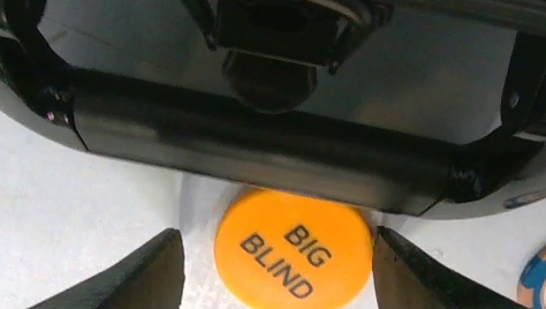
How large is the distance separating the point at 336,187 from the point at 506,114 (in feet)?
0.14

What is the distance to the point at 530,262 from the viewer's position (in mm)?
148

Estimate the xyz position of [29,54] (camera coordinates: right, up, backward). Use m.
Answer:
(-0.051, 0.021, -0.105)

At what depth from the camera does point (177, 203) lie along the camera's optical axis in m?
0.15

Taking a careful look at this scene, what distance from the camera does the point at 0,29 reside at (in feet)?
0.28

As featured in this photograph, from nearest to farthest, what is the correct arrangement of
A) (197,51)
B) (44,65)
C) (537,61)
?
(537,61)
(44,65)
(197,51)

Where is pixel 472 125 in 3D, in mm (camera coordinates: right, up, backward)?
(55, 8, -135)

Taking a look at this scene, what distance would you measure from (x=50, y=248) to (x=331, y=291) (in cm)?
9.1

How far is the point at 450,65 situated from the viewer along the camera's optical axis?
0.423 feet

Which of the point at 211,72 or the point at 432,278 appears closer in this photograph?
the point at 432,278

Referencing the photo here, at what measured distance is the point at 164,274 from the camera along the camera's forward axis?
11.8 centimetres

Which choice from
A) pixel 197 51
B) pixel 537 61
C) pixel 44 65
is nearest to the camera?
pixel 537 61

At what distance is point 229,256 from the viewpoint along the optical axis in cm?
14.6

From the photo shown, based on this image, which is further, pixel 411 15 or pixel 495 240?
pixel 495 240

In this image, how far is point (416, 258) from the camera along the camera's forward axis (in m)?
0.11

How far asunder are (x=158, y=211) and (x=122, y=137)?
39 mm

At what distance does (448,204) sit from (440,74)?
0.115 feet

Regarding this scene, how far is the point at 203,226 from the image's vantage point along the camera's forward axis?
152 mm

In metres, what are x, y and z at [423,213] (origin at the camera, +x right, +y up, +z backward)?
(0.038, -0.015, -0.124)

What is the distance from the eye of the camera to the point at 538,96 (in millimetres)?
81

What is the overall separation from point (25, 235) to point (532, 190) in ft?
0.48
